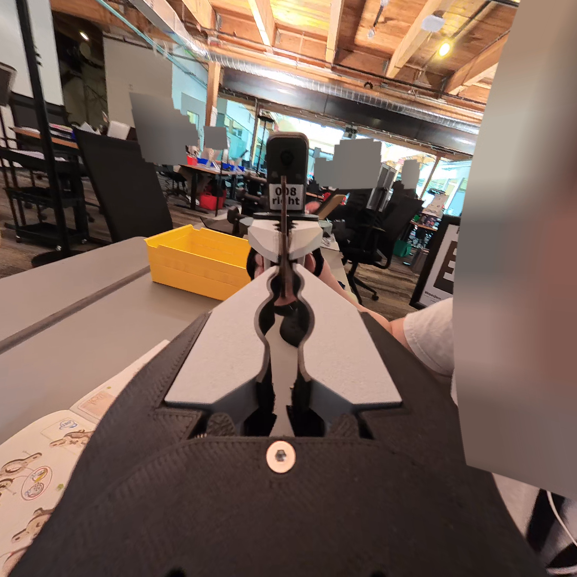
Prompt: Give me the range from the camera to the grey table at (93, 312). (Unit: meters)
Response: 0.436 m

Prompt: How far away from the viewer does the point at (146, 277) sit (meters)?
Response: 0.589 m

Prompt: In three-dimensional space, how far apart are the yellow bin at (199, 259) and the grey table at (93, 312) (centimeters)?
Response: 21.1 cm

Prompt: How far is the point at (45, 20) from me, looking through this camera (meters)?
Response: 3.734 m

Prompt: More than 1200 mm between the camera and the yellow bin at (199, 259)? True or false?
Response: false

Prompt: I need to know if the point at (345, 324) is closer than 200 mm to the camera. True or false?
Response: true

